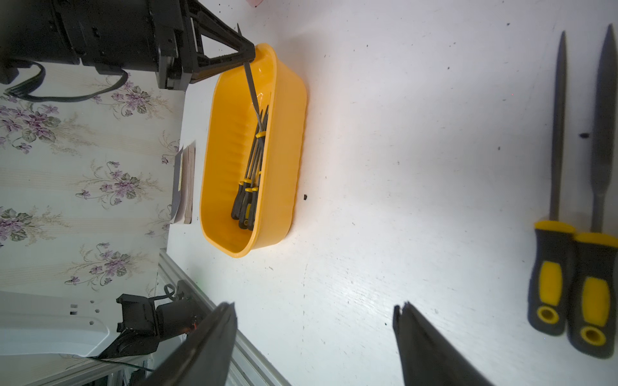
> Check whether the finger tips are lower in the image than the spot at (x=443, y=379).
Nope
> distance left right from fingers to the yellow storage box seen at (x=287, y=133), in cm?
2.8cm left
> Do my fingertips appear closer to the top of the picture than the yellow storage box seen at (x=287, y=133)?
Nope
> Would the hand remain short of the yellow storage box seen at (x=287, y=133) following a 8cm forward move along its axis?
Yep
